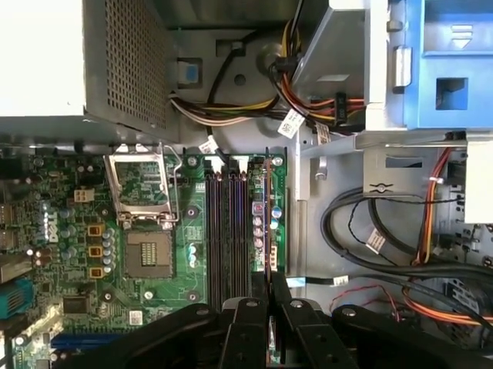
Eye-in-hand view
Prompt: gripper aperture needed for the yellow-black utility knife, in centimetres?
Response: No yellow-black utility knife in view

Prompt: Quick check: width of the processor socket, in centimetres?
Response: ~3.9 cm

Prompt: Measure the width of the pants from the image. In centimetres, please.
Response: Not found

